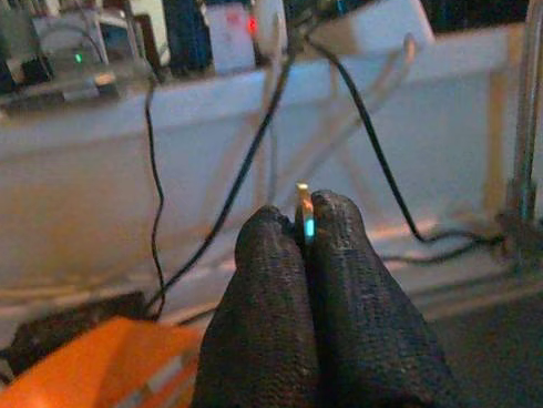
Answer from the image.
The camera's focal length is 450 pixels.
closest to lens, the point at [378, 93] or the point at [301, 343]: The point at [301, 343]
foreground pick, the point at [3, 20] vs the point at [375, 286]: The point at [375, 286]
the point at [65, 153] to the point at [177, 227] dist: 5.0 inches
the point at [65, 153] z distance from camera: 16.5 inches
